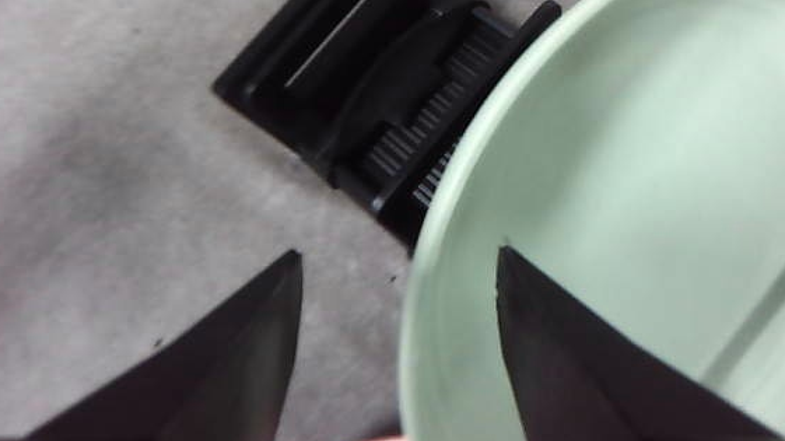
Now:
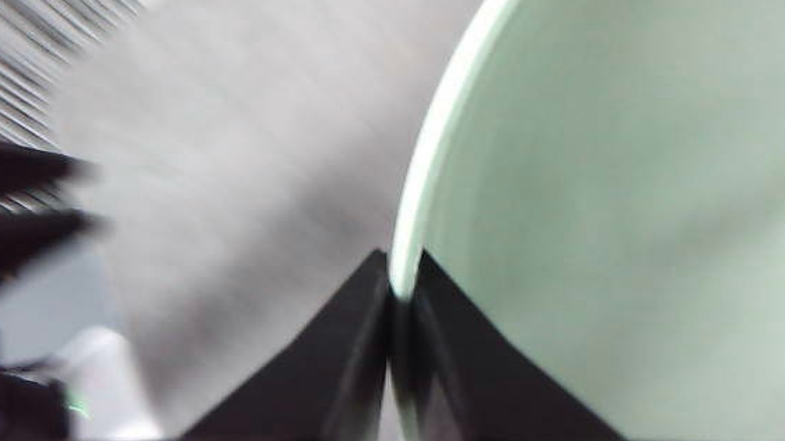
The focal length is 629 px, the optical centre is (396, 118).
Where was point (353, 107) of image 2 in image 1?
[118, 14]
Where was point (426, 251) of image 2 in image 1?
on the gripper
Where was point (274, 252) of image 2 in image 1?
[32, 225]
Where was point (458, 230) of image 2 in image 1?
moved
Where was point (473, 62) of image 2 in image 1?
moved
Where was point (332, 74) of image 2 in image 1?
out of view
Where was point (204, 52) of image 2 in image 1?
out of view
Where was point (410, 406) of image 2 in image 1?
on the gripper
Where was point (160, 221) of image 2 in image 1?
out of view
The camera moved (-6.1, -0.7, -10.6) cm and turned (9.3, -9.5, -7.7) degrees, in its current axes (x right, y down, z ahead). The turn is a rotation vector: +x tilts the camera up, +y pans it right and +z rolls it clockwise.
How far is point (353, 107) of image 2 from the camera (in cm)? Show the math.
Same point in image 1: (118, 14)
Lens distortion: small
With the camera's turn undone = (118, 14) rotated by (-9.3, 9.5, 7.7) degrees = (247, 93)
Disparity in x = 247 − 353 = -106 px
Pixels from centre = 247 − 396 = -149 px
Depth = (focal length × move right − pixels from centre × move ahead) / disparity = (629 × (-6.1) − (-149) × (-10.6)) / (-106) = (-3836.9 − 1579.4) / (-106) = -5416.3 / (-106) = 51.1 cm
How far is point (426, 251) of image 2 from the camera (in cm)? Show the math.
Same point in image 1: it moves with the camera, so can't triangulate
Depth ≈ 11.6 cm
